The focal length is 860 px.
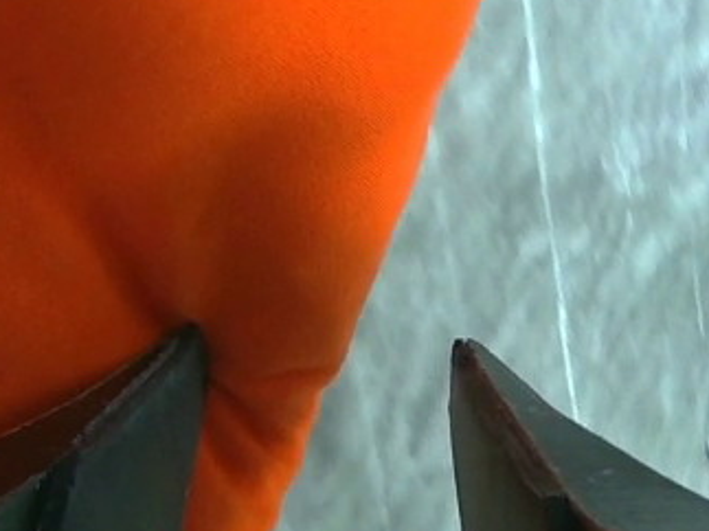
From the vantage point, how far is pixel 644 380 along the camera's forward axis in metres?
0.284

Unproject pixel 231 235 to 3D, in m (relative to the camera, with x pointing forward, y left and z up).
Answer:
(0.131, 0.019, 0.005)

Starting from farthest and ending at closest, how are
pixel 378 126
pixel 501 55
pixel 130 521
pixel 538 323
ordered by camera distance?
1. pixel 538 323
2. pixel 501 55
3. pixel 378 126
4. pixel 130 521

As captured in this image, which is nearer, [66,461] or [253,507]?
[66,461]

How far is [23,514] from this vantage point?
7.6cm

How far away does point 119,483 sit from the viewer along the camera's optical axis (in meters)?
0.104

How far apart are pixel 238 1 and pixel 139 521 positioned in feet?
0.234

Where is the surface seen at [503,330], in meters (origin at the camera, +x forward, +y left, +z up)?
(0.228, -0.040, -0.017)

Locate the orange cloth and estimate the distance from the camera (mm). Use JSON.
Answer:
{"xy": [51, 51], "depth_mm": 112}

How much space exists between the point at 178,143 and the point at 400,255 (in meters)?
0.085

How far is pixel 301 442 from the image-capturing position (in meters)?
0.164

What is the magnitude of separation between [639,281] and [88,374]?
0.193 meters

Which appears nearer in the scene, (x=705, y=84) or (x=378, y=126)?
(x=378, y=126)

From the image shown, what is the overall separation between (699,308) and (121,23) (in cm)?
24.7

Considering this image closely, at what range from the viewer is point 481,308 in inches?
8.67

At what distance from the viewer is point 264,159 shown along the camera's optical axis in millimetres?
127

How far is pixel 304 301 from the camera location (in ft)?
0.461

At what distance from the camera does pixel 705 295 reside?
0.304 metres
